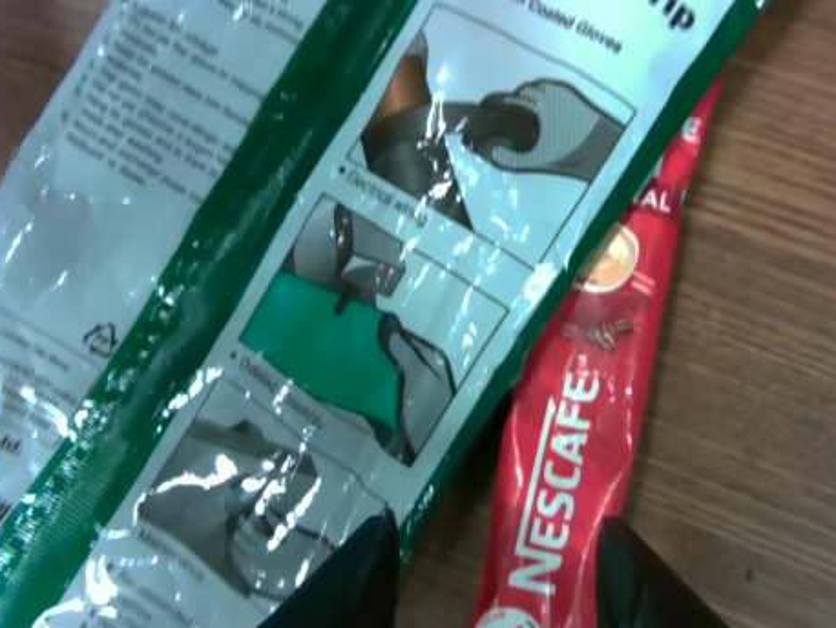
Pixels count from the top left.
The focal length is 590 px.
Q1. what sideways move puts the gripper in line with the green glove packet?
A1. Left 48 mm

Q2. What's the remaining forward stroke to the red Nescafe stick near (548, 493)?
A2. 27 mm

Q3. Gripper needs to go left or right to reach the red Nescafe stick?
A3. Right

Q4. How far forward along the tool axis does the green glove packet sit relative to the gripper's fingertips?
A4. 53 mm

